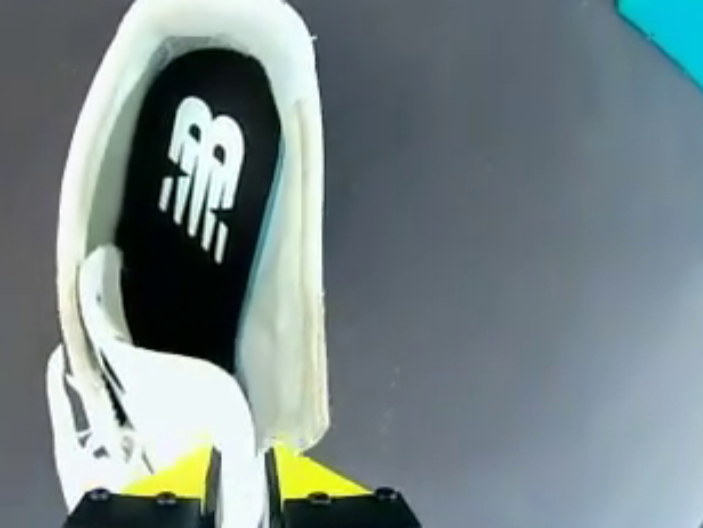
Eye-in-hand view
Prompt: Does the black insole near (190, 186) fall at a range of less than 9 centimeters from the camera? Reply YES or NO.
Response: NO

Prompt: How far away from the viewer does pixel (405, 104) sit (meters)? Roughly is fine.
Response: 0.23 meters

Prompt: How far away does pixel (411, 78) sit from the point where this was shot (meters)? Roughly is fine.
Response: 0.23 meters

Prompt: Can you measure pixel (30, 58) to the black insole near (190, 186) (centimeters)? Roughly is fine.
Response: 10 centimeters

